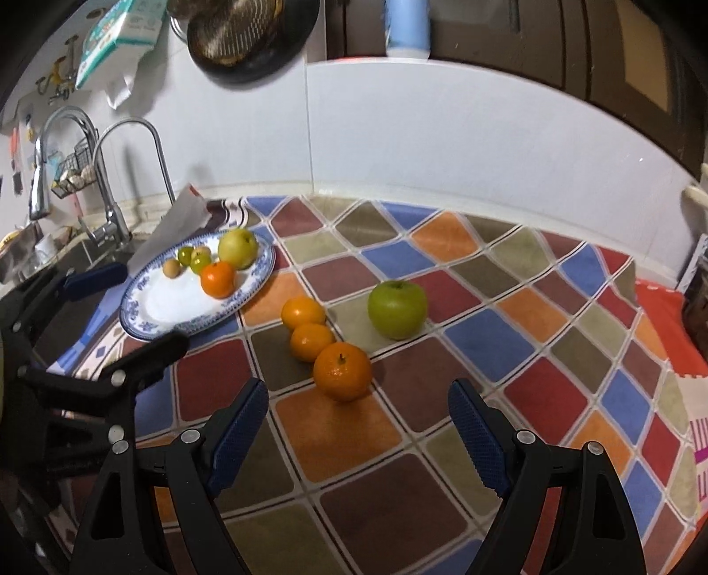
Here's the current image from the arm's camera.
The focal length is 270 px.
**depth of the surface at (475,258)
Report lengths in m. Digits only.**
0.327

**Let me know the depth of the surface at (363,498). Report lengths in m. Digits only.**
0.135

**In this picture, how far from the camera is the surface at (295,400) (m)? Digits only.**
0.187

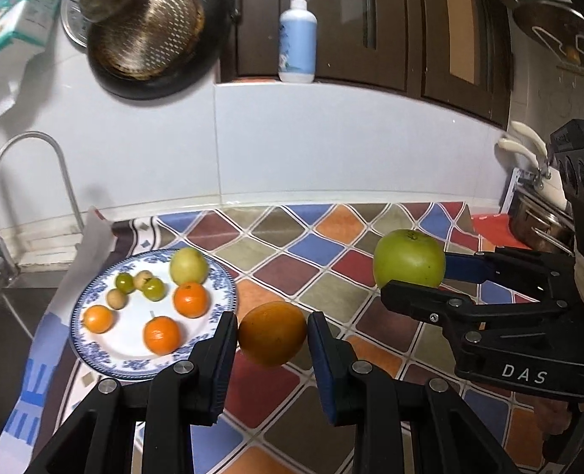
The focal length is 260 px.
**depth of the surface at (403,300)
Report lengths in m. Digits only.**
0.135

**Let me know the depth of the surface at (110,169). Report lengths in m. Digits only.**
0.355

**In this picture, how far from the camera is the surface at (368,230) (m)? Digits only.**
0.460

